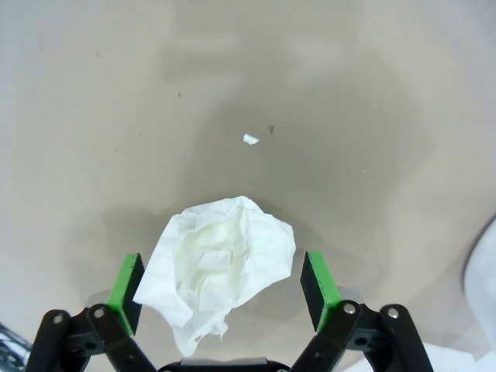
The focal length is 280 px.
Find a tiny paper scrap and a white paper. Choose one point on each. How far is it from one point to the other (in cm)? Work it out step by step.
Tiny paper scrap: pixel (249, 139), depth ≈ 12.4 cm
White paper: pixel (221, 251), depth ≈ 11.6 cm
Gap in the image plane ≈ 5.0 cm
Depth gap = 12.4 − 11.6 = 0.8 cm
Straight-line distance = √(gap in the image plane² + depth gap²) = √(5.0² + 0.8²) = 5.1 cm
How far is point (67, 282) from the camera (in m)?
0.179
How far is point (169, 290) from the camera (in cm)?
10.3
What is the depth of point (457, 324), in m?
0.201
